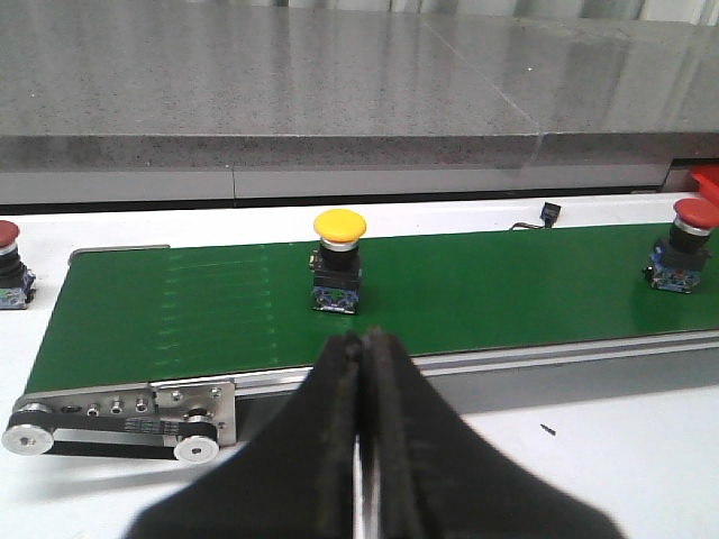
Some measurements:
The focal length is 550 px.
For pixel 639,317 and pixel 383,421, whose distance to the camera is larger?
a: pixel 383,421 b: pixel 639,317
b
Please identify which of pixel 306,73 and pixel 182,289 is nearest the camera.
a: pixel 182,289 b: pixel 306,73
a
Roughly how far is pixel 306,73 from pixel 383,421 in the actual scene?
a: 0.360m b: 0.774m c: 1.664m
b
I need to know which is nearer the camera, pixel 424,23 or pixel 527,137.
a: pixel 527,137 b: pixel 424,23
a
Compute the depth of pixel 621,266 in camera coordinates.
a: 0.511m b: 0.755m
a
